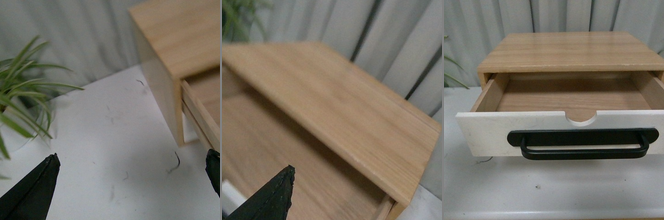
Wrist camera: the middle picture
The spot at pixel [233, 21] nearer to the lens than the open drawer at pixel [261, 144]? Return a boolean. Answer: False
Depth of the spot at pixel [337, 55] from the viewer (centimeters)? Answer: About 56.5 cm.
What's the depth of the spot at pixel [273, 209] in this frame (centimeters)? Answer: About 8.3 cm.
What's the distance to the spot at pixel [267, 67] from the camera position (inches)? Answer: About 14.9 in.
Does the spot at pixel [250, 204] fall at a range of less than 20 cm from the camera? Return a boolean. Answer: True
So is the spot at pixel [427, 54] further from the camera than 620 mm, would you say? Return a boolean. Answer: False
